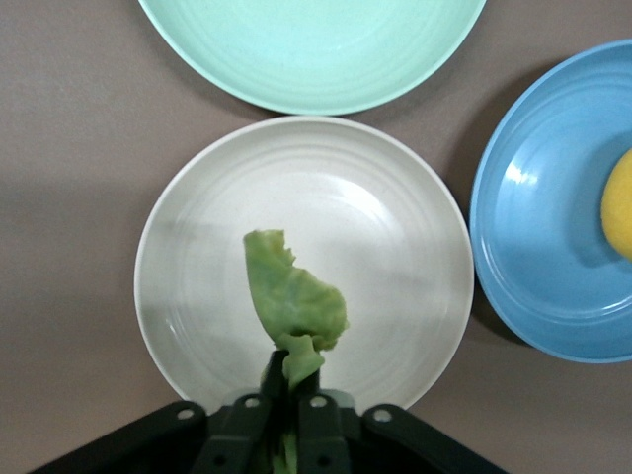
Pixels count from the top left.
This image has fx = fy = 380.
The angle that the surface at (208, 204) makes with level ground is 23 deg.
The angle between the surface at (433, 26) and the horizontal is 30 deg.
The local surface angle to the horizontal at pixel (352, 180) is 20 deg.
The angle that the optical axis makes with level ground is 80 deg.
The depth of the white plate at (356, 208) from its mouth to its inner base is 0.02 meters.
